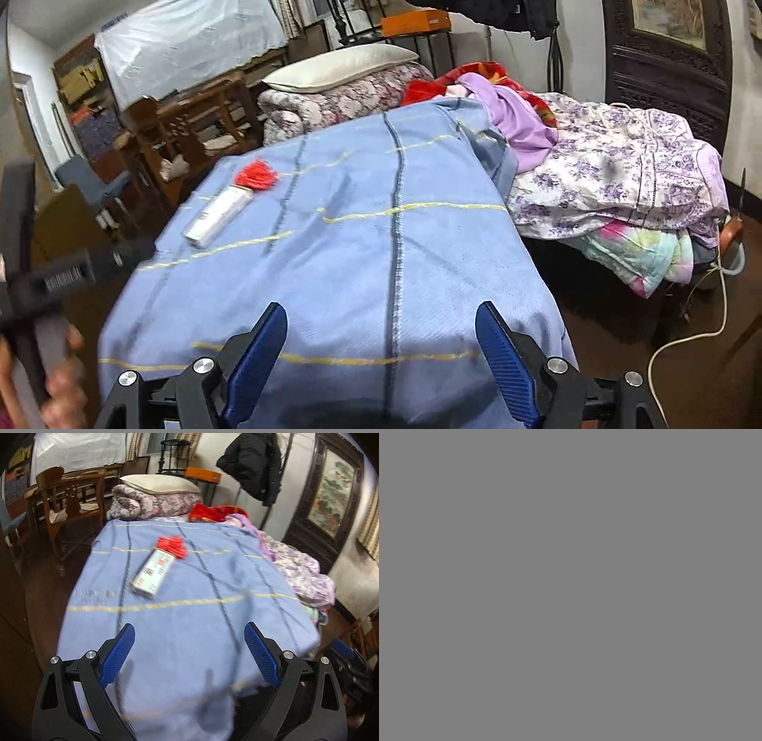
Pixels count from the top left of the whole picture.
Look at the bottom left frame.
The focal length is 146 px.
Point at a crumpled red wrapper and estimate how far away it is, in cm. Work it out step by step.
Location: (172, 545)
Endpoints: (158, 537), (187, 552)
Size in the image = sqrt((187 - 158)^2 + (552 - 537)^2) = 33 px
True size: about 7.3 cm
Depth = focal length * true size / size in the image = 146 * 7.3 / 33 = 32.3 cm
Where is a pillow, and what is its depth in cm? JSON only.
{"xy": [161, 486], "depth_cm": 89.1}
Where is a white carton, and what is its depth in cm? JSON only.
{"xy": [153, 573], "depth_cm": 23.8}
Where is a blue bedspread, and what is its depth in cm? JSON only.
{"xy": [189, 612], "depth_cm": 21.9}
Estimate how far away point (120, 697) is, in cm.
11.3
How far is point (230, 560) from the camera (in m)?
0.34
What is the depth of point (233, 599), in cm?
25.4
